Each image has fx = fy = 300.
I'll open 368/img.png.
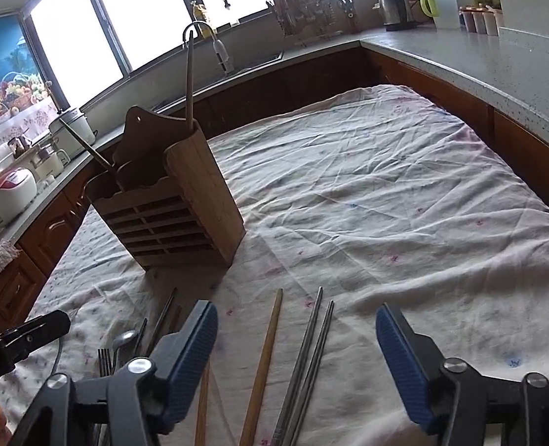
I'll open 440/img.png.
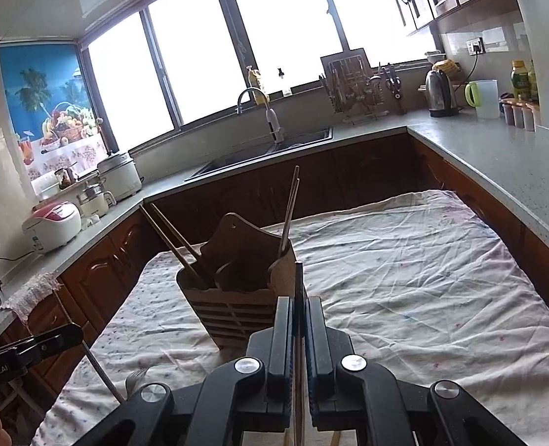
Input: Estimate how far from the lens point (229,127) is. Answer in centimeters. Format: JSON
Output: {"estimate_cm": 195.7}
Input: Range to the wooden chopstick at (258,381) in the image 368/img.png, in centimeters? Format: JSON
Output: {"estimate_cm": 20.4}
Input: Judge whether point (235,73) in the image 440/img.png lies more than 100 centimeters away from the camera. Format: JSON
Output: {"estimate": true}
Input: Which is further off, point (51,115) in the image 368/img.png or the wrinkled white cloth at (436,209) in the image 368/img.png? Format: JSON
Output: {"estimate": "point (51,115) in the image 368/img.png"}
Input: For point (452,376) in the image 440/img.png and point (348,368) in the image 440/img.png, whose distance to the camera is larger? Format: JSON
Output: {"estimate": "point (452,376) in the image 440/img.png"}
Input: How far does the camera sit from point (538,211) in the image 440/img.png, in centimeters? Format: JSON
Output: {"estimate_cm": 35.6}
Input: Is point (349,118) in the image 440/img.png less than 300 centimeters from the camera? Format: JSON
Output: {"estimate": true}
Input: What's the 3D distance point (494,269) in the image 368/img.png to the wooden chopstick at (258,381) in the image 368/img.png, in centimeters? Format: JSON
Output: {"estimate_cm": 19.9}
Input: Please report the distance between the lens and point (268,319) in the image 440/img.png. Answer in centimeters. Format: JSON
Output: {"estimate_cm": 35.4}
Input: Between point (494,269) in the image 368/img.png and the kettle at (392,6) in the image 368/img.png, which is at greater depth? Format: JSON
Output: {"estimate": "kettle at (392,6) in the image 368/img.png"}
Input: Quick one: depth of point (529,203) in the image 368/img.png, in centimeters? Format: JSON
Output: {"estimate_cm": 21.5}
